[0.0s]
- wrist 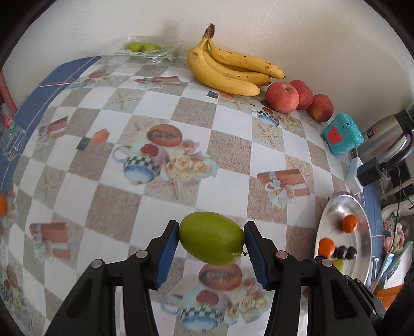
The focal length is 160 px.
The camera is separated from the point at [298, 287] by 5 centimetres.
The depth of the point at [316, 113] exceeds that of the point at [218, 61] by 4 centimetres.
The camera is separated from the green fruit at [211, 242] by 9 centimetres.
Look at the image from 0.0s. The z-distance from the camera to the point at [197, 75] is 26 centimetres.
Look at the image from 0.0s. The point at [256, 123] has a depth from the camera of 26 centimetres.
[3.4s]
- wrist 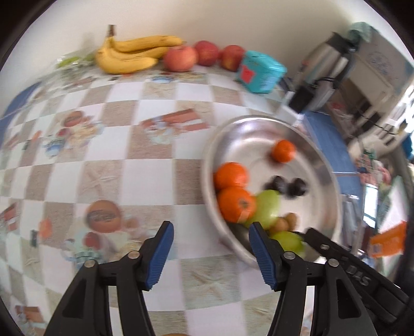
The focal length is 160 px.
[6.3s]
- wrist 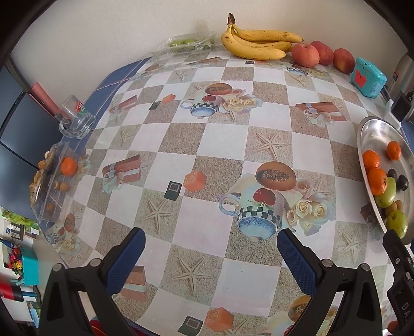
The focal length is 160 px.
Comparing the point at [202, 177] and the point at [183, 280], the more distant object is the point at [202, 177].
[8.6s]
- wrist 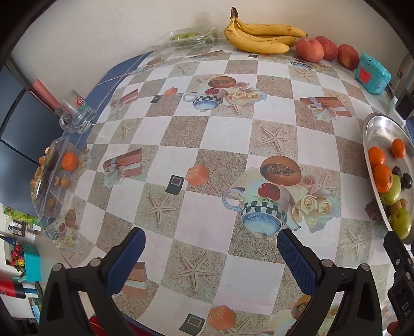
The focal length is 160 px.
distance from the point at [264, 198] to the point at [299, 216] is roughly 5 centimetres
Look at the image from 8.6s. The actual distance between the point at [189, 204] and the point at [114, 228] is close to 13 centimetres.
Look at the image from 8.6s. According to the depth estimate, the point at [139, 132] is 26 centimetres from the camera.
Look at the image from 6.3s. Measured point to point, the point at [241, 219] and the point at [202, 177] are 7 centimetres apart.
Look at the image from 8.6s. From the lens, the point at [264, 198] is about 17 centimetres away.
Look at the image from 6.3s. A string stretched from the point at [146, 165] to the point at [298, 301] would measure 28 centimetres.
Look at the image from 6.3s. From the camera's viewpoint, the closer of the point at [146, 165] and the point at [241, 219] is the point at [241, 219].
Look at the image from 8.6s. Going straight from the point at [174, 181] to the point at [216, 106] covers 14 centimetres.
